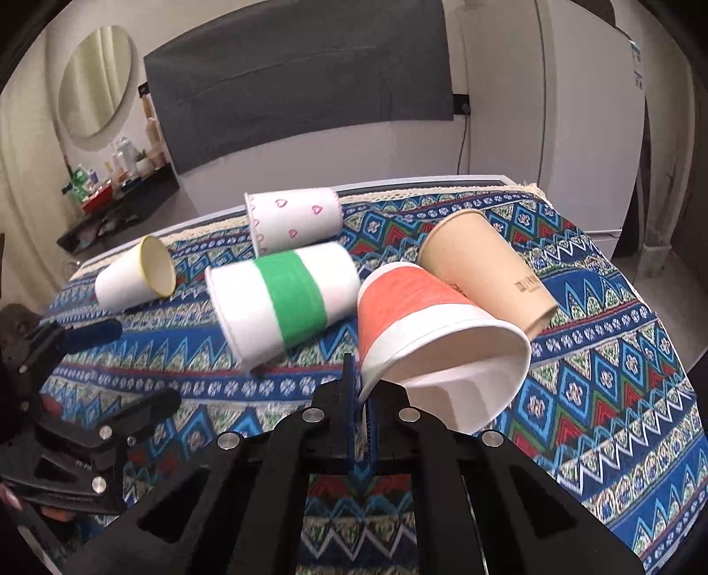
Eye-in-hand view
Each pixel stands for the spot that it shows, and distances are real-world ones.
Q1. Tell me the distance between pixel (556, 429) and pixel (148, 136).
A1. Approx. 1.397 meters

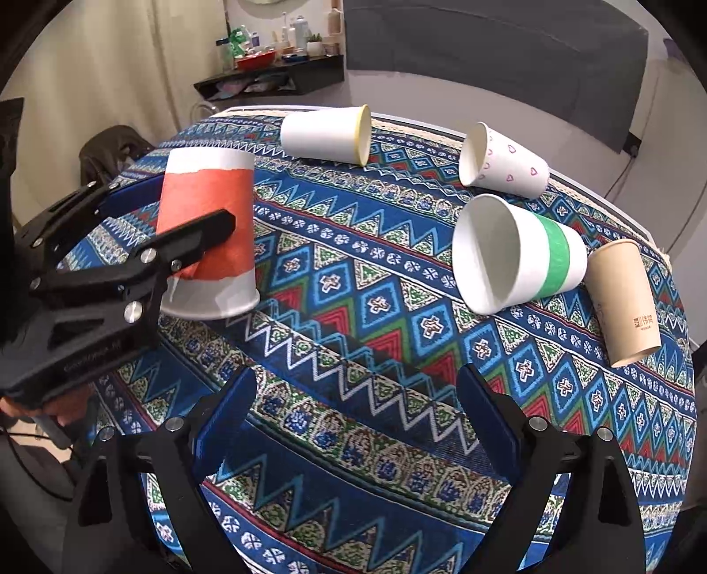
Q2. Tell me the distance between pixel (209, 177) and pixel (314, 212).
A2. Approx. 0.127 meters

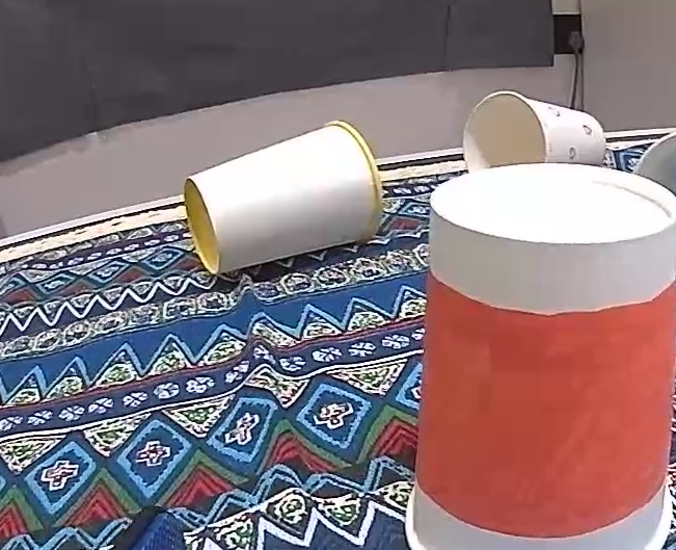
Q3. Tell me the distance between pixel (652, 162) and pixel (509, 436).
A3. Approx. 0.229 meters

